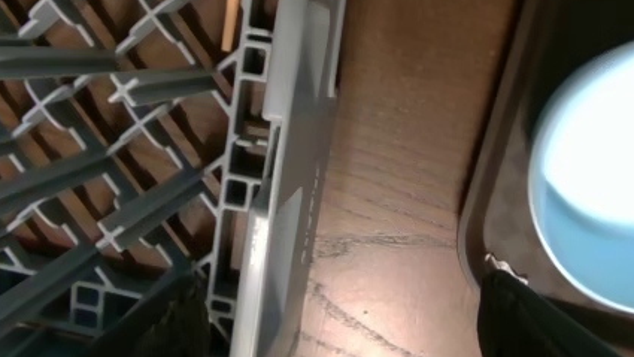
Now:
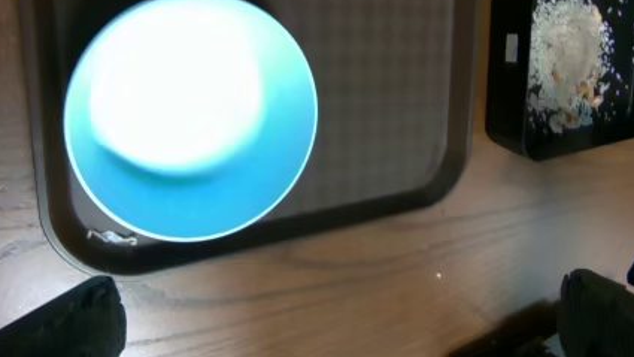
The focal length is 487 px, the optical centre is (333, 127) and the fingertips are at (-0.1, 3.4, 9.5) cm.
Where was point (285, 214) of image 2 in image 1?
out of view
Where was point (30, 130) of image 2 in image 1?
[479, 139]
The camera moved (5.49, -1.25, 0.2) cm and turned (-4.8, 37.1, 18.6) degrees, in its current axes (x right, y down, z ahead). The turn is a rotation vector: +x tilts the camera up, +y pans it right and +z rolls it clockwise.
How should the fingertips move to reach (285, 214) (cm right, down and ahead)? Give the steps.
Same point in image 1: out of view, so can't triangulate
Depth ~ 31.9 cm
Right of the camera = (x - centre x) * depth / focal length = (285 - 333) * 31.9 / 487 = -3.1 cm
Down from the camera = (y - centre y) * depth / focal length = (214 - 127) * 31.9 / 487 = 5.7 cm
Offset = (right, down, depth) - fingertips = (-3.1, 5.7, 31.9) - (-0.1, 3.4, 9.5) = (-3.0, 2.3, 22.4) cm
Between the fingers? no
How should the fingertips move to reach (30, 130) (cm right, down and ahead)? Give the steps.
Same point in image 1: (479, 139)
Lens distortion: small
With the camera's turn undone = (479, 139) rotated by (4.8, -37.1, -18.6) degrees = (146, 102)
Parallax in x = 146 - 30 = 116 px
Pixels from centre = 146 - 333 = -187 px
Depth = (focal length * move right - pixels from centre * move ahead) / parallax = (487 * 5.49 - (-187) * 0.2) / 116 = (2673.63 - (-37.4)) / 116 = 2711.03 / 116 = 23.4 cm
Right of the camera = (x - centre x) * depth / focal length = (30 - 333) * 23.4 / 487 = -14.6 cm
Down from the camera = (y - centre y) * depth / focal length = (130 - 127) * 23.4 / 487 = 0.1 cm
Offset = (right, down, depth) - fingertips = (-14.6, 0.1, 23.4) - (-0.1, 3.4, 9.5) = (-14.5, -3.3, 13.9) cm
Between the fingers? no
